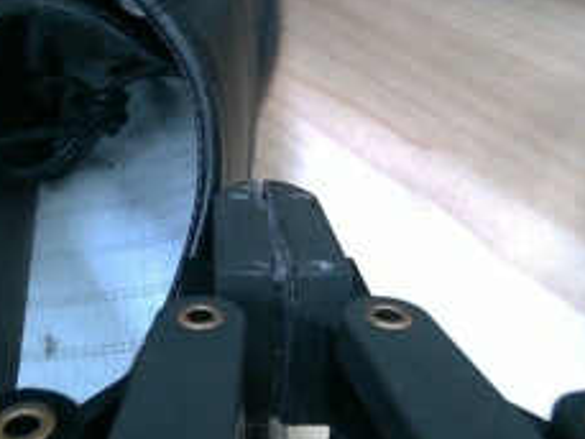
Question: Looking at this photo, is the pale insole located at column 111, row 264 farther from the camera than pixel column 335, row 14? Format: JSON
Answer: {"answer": false}

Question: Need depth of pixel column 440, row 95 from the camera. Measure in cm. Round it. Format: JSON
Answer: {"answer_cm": 20}

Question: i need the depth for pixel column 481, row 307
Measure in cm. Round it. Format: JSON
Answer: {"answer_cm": 17}

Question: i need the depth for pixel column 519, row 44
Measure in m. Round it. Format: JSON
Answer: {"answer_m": 0.21}

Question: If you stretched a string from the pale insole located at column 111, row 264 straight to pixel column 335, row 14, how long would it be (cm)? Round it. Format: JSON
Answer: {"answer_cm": 13}

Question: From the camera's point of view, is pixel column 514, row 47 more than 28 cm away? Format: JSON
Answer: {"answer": false}

